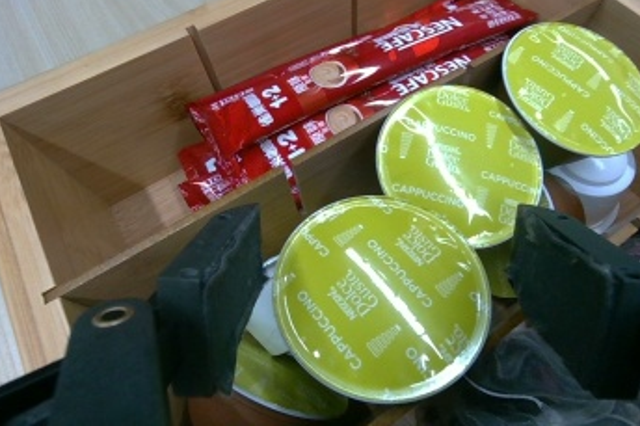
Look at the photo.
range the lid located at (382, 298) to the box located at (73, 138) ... 13.1 cm
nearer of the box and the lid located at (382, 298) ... the lid
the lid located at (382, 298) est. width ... 5.2 cm
